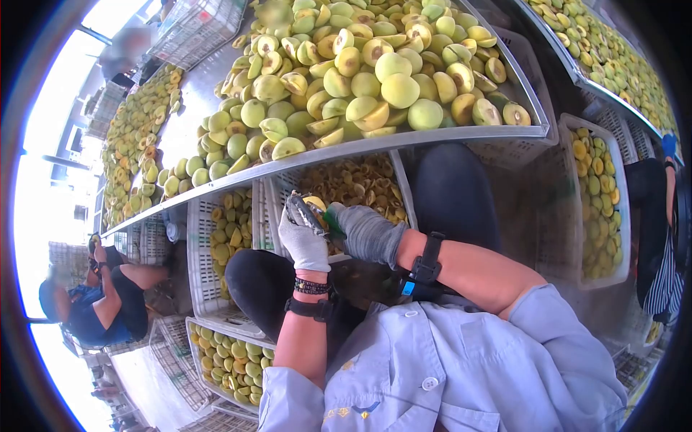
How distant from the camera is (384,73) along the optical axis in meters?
0.287

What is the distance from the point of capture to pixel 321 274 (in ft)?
1.036

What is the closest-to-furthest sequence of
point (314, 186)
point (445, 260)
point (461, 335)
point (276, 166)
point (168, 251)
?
point (461, 335)
point (445, 260)
point (276, 166)
point (314, 186)
point (168, 251)

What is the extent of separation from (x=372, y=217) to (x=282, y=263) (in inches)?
7.37

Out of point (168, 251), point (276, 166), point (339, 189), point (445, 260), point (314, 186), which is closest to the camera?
point (445, 260)

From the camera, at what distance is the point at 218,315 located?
631mm

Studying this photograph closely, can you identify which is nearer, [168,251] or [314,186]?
[314,186]

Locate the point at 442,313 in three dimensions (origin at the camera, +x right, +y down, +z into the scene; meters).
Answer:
(0.112, 0.114, 0.246)

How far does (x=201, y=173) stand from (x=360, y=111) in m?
0.394

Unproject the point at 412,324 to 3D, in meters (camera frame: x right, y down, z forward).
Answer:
(0.072, 0.124, 0.243)

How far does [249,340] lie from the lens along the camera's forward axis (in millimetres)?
537

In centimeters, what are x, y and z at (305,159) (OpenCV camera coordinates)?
(-7.8, -10.5, 34.7)

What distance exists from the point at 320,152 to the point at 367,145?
7.7 cm

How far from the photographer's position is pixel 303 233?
0.307 m

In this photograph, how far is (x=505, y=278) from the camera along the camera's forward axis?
22.2 cm

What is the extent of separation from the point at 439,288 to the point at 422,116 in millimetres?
260

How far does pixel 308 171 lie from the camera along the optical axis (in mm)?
746

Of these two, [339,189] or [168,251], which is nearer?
[339,189]

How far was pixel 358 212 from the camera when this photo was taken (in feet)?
1.030

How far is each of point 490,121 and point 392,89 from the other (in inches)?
6.80

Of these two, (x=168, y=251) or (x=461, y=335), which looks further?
(x=168, y=251)

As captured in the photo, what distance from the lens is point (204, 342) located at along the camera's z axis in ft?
1.956

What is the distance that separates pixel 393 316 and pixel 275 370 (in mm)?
188
